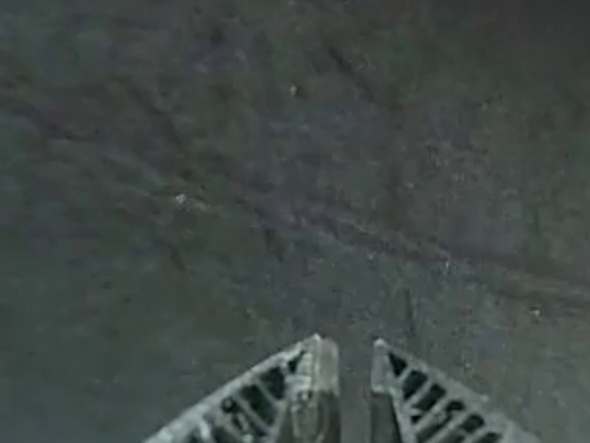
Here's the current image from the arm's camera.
Estimate the distance from the camera to the spot at (457, 348).
24.2 centimetres.
Estimate the distance from the camera to the spot at (68, 142).
26.7 centimetres.
Estimate the distance from the camera to the spot at (181, 18).
27.6 centimetres.
Estimate the distance from the camera to the spot at (361, 131).
26.3 centimetres.
Estimate the distance from the camera to the spot at (406, 284).
24.8 centimetres.
Estimate the distance from the camera to the spot at (288, 129).
26.4 centimetres.
Estimate depth: the spot at (41, 272).
25.7 centimetres.
Between the spot at (41, 272) and the spot at (457, 348), how far is it?
11.9 centimetres.
